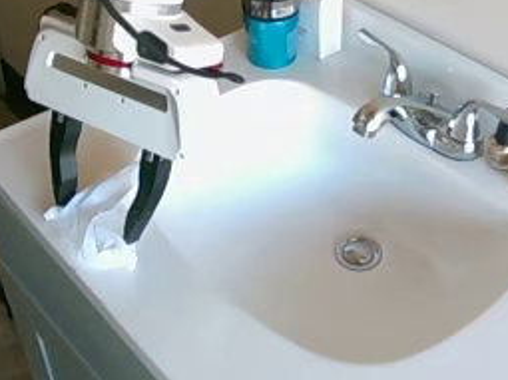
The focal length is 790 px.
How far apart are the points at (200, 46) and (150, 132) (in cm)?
8.6
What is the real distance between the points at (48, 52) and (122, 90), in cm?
9.2
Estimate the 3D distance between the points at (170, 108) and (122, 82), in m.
0.058
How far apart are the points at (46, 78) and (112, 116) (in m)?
0.086
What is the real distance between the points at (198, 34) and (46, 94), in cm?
16.6
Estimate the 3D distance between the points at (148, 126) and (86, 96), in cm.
7.5
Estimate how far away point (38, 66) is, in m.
0.728
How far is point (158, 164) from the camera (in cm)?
68.1
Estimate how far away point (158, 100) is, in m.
0.664
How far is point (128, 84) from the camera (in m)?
0.679
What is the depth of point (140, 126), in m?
0.673
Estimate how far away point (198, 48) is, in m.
0.650
